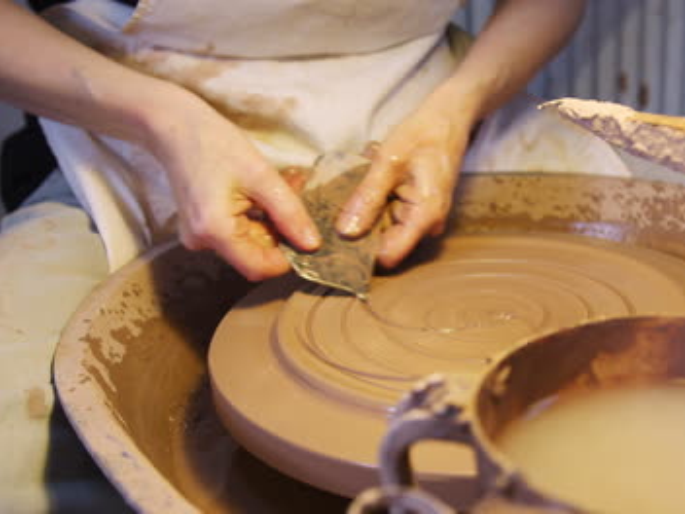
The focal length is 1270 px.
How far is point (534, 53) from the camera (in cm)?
102.4
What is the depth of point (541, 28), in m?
1.03
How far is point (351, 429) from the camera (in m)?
0.69
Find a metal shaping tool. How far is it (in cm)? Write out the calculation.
Position in the image: (324, 213)
Opposite edges: (333, 152), (337, 289)
Size in the image = √((337 - 333)² + (289 - 152)²) = 137 px
Actual size ≈ 9.0 cm
Depth = focal length × actual size / size in the image = 1270 × 9.0 / 137 = 83.4 cm
